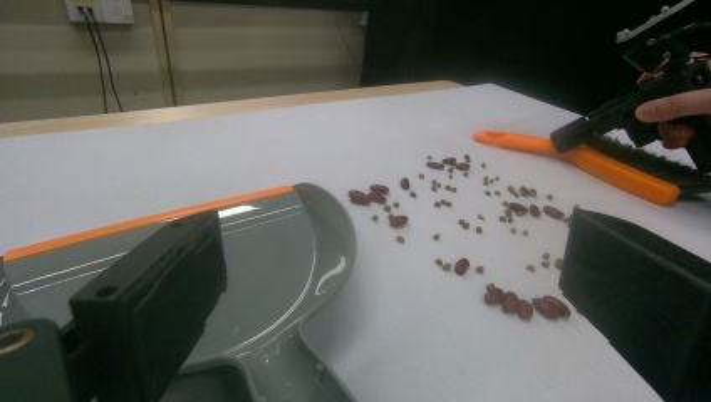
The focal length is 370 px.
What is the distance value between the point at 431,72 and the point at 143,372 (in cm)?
144.3

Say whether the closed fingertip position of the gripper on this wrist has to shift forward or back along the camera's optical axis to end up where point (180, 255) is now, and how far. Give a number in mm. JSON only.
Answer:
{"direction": "back", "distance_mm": 41}

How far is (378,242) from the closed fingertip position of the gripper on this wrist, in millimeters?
145

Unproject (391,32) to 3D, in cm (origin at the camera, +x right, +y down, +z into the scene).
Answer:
(14.5, -68.6, 147.1)

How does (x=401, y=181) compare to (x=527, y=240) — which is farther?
(x=401, y=181)

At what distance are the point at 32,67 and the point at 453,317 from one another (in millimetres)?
1383

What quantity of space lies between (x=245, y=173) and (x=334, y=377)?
222 millimetres

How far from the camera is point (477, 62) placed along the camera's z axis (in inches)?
44.46

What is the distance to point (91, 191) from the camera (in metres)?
0.27

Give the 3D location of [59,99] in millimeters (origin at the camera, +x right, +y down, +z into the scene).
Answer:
(-918, -316, 1118)

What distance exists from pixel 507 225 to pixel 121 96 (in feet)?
4.49

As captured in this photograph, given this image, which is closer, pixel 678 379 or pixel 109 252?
pixel 678 379

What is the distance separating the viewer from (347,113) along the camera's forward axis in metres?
0.47

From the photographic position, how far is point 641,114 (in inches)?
13.38

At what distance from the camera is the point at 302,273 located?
0.725 ft

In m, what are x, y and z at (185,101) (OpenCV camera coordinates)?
(-0.661, -0.389, 1.405)

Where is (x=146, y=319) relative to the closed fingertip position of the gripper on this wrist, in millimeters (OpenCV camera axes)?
(-45, 12, -53)

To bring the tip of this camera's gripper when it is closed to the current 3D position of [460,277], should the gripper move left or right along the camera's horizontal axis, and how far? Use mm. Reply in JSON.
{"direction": "right", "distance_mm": 58}

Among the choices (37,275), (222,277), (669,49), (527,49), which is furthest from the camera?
(527,49)

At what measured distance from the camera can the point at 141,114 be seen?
1.434 ft

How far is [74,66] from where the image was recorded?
110.6cm

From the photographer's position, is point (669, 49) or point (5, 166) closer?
point (5, 166)

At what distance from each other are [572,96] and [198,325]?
94.1cm

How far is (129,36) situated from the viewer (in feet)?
3.87

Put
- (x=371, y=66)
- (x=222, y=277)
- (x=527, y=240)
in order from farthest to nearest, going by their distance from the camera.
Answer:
(x=371, y=66) → (x=527, y=240) → (x=222, y=277)

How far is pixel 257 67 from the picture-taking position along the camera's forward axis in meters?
1.51

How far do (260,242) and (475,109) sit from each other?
42.9cm
